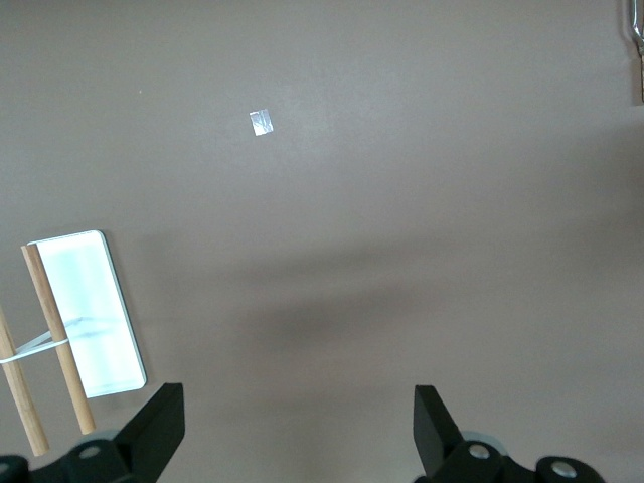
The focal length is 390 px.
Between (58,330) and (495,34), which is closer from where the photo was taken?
(58,330)

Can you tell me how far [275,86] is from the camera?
1.674 feet

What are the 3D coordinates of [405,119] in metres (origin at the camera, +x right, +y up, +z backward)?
(0.107, 0.169, -0.519)

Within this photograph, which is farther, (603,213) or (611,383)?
(611,383)

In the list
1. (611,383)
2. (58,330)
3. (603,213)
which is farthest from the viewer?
(611,383)

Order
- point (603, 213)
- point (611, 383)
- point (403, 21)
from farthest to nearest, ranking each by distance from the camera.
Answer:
1. point (611, 383)
2. point (603, 213)
3. point (403, 21)

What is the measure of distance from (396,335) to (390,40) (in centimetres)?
40.4

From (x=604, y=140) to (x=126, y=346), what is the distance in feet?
2.399

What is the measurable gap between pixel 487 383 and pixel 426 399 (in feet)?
1.710

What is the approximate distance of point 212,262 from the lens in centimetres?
55.0

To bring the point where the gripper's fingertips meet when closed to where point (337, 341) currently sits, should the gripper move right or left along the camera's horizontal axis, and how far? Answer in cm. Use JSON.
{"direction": "right", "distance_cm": 2.9}

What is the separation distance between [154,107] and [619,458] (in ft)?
2.845

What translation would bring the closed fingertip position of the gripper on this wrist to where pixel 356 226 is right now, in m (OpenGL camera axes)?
(0.054, 0.088, -0.379)

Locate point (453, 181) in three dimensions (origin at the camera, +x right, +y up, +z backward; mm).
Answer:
(176, 88, -534)

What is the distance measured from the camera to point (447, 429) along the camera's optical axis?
117 mm

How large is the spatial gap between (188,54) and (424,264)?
422 mm

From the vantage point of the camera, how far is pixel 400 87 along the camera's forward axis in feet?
1.681

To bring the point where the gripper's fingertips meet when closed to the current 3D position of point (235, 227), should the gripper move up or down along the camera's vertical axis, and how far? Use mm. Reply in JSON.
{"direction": "up", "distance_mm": 87}

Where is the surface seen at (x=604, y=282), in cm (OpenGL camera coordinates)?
(40.5, -5.3, -56.1)

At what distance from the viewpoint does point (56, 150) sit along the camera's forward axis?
521 millimetres

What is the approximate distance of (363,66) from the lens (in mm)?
508

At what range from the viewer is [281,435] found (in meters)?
0.597

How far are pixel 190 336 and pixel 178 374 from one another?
0.211 ft

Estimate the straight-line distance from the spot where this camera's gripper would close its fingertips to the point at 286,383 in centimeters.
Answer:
44.5

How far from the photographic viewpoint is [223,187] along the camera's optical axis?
1.747ft

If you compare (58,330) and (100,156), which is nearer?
(58,330)

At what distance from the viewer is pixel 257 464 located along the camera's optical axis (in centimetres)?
60.6
